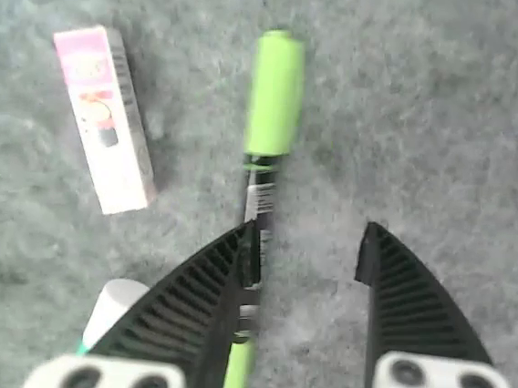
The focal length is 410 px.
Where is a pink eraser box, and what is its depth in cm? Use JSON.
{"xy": [91, 54], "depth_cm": 13.7}
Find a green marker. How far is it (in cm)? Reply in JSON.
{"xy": [278, 78], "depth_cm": 14.6}
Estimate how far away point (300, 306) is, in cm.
17.1
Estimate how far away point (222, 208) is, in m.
0.161
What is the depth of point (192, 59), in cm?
15.1
